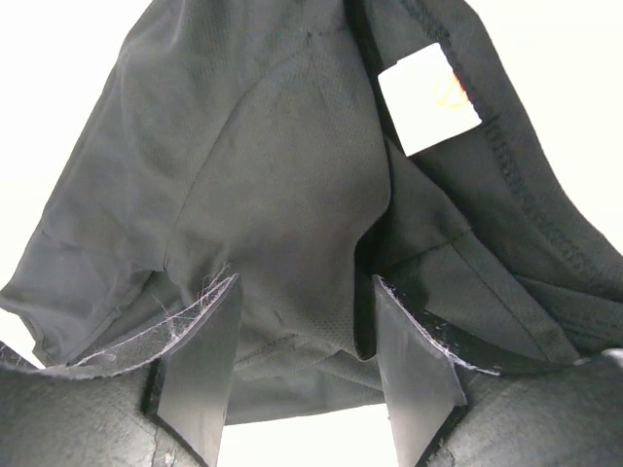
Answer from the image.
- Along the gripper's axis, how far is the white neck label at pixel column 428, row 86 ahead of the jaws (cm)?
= 4.1
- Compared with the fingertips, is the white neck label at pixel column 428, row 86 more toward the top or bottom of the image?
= top
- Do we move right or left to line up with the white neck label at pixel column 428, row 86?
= right
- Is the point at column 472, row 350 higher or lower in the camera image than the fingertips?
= lower
